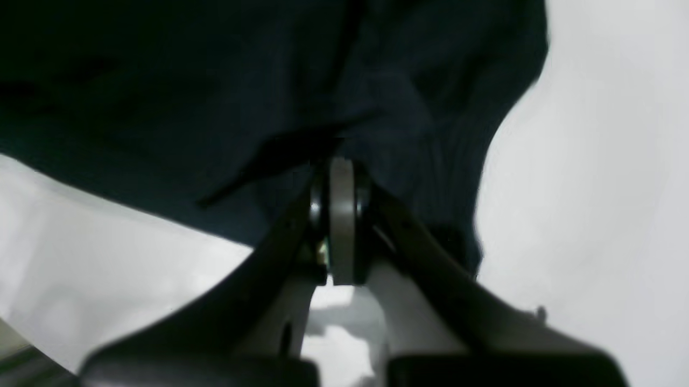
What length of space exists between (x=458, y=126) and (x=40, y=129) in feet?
0.871

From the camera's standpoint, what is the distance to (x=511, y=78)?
17.6 centimetres

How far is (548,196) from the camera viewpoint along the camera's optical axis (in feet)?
0.600

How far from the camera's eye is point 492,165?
0.183 metres

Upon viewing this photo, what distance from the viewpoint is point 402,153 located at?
0.182 m

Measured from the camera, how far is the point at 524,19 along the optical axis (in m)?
0.179

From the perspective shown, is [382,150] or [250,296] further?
[382,150]

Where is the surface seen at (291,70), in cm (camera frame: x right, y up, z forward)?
(-3.3, 7.5, 17.9)

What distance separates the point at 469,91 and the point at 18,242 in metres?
0.334

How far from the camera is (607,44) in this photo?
0.178m

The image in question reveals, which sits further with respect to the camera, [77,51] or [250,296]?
[77,51]

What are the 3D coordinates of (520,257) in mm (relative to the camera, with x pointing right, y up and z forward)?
(110, -40, 185)

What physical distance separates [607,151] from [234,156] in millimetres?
230

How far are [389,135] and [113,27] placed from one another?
0.188 m

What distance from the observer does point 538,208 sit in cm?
18.4

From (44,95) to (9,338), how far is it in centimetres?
18.8

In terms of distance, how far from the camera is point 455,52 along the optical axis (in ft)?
0.578

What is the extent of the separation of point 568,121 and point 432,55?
3.70 inches

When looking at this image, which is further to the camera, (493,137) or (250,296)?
(493,137)

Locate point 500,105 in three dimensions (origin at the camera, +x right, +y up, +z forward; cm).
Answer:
(9.3, 5.3, 17.6)

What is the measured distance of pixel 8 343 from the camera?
0.715ft
